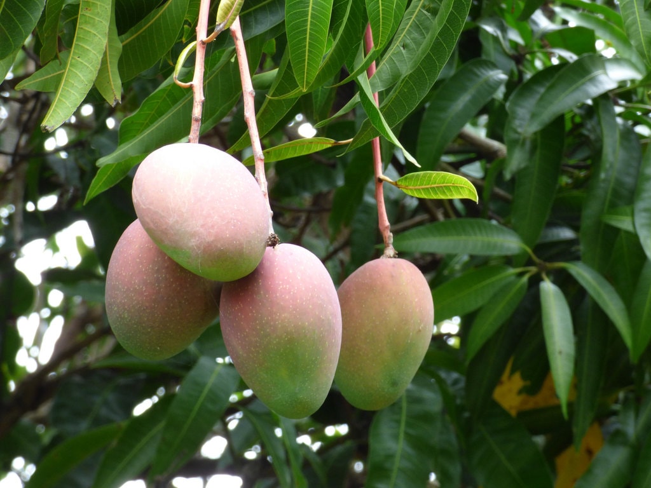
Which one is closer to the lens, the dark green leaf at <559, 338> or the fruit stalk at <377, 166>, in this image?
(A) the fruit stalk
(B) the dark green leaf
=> (A) the fruit stalk
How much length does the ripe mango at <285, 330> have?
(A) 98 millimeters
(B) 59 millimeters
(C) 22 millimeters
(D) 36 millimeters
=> (A) 98 millimeters
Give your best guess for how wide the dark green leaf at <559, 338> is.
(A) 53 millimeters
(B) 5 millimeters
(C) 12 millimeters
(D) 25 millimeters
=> (D) 25 millimeters
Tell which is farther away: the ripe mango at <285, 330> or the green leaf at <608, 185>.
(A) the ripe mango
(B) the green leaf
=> (B) the green leaf
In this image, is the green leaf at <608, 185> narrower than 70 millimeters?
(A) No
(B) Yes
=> (B) Yes
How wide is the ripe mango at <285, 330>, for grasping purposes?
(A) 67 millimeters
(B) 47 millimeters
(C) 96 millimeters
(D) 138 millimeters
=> (A) 67 millimeters
